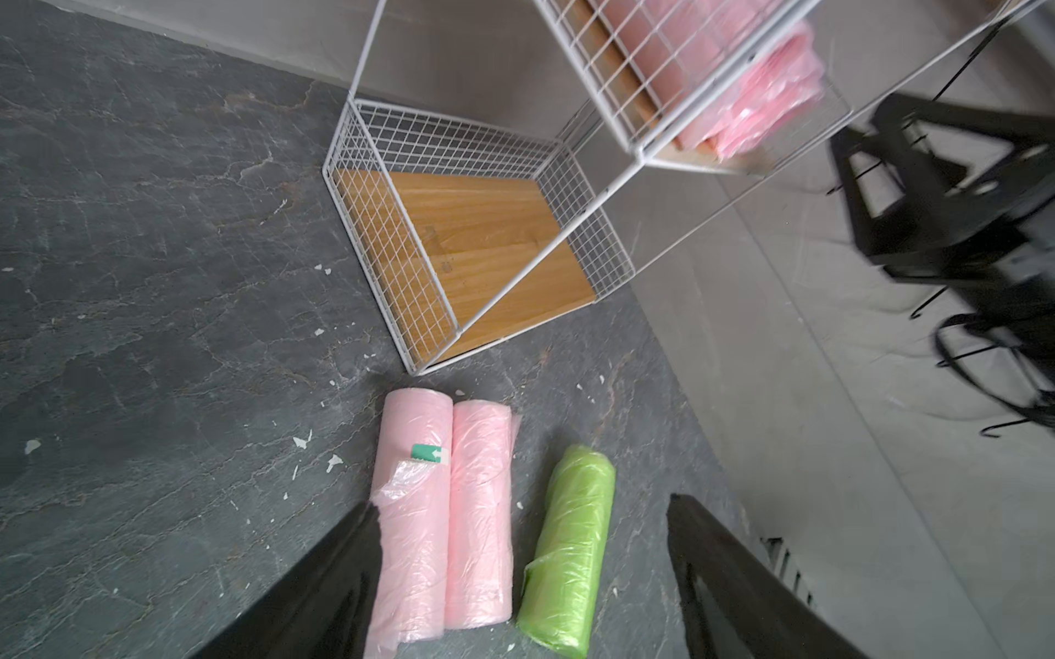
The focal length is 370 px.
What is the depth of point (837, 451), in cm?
51.0
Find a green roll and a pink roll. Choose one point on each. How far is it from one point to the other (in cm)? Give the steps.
Green roll: at (562, 575), depth ≈ 27.0 cm
Pink roll: at (485, 426), depth ≈ 27.9 cm
Gap in the image plane ≈ 11.5 cm
Depth gap = 27.9 - 27.0 = 0.9 cm
Distance = √(gap in the image plane² + depth gap²) = √(11.5² + 0.9²) = 11.5 cm
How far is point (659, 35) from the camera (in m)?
0.144
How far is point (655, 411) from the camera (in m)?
0.513
